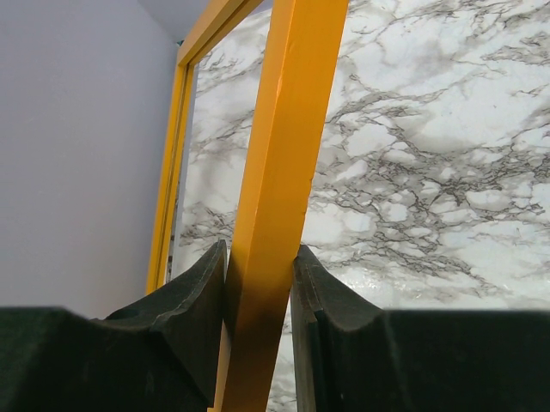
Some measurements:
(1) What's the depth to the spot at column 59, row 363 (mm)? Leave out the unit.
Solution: 34
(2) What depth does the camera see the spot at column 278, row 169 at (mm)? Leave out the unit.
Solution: 117
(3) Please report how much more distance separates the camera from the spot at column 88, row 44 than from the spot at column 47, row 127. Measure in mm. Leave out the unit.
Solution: 61
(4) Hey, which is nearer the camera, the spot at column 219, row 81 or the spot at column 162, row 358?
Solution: spot at column 162, row 358
